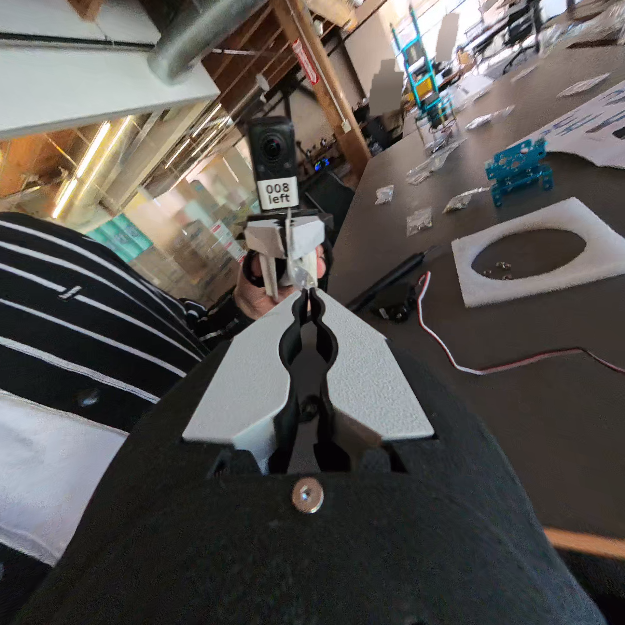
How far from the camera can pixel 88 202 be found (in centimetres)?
436.6

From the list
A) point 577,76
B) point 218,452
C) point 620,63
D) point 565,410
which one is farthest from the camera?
point 577,76

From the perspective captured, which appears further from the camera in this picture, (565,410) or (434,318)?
(434,318)

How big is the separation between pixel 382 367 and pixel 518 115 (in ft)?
2.417

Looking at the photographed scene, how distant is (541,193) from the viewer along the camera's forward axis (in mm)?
321

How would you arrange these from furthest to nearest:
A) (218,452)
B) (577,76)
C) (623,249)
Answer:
(577,76) → (623,249) → (218,452)

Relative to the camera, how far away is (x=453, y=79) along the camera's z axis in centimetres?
342.5

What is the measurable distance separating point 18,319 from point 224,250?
3.141 metres

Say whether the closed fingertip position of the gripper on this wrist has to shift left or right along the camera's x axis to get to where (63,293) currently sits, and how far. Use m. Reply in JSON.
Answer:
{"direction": "left", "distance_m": 0.248}

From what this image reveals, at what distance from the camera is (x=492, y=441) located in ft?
0.207

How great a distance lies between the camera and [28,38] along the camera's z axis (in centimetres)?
188.5

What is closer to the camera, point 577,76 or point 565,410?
point 565,410

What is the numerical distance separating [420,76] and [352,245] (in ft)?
1.935

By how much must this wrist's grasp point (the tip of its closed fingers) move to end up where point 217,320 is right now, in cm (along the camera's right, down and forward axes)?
(-13.3, 2.4, 21.9)

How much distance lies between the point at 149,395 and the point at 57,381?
68 mm

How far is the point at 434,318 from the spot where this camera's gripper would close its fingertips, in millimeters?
177

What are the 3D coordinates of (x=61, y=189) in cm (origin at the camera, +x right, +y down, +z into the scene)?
(-368.4, -179.5, 384.1)

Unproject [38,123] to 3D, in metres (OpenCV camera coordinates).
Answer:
(-2.023, -1.391, 1.934)

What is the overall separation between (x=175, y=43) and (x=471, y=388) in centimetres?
406.4

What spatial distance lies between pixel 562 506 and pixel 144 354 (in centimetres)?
33.9

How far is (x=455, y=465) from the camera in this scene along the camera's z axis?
0.059m

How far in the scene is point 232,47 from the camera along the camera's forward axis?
4764 mm

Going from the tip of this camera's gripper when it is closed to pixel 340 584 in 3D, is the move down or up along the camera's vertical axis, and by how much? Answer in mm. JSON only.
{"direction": "down", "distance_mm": 55}

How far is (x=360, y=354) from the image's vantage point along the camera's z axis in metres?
0.089

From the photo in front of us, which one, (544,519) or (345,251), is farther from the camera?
(345,251)

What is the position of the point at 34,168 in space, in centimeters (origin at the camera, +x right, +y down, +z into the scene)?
(-371.4, -193.0, 350.6)

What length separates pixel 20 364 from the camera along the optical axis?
0.679ft
